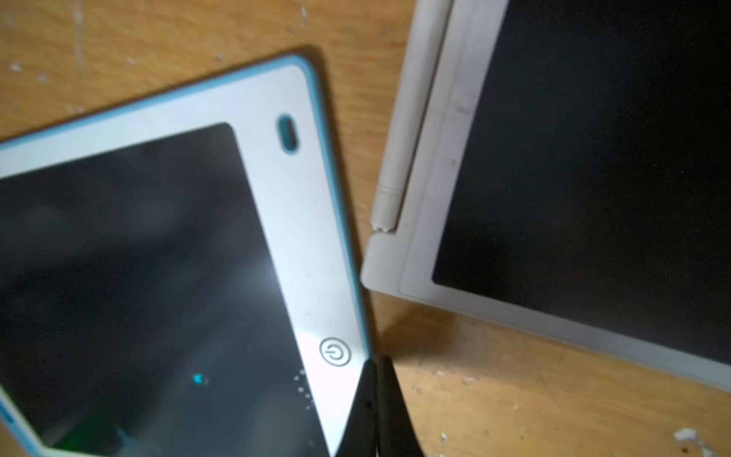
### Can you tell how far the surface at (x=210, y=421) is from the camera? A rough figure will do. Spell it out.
thirteen centimetres

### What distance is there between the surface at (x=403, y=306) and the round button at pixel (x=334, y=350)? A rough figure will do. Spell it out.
three centimetres

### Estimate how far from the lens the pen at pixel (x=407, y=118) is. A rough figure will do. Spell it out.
seven centimetres

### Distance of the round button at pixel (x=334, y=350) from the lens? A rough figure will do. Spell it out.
ten centimetres

